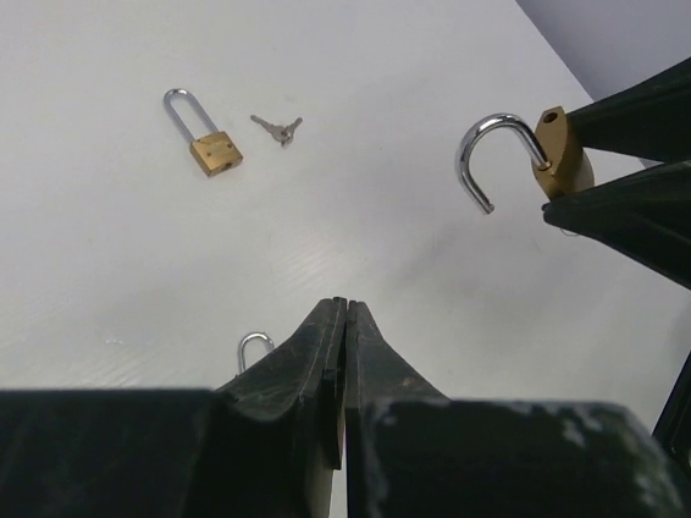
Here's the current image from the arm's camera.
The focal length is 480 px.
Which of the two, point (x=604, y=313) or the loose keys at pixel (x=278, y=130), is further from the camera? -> It's point (x=604, y=313).
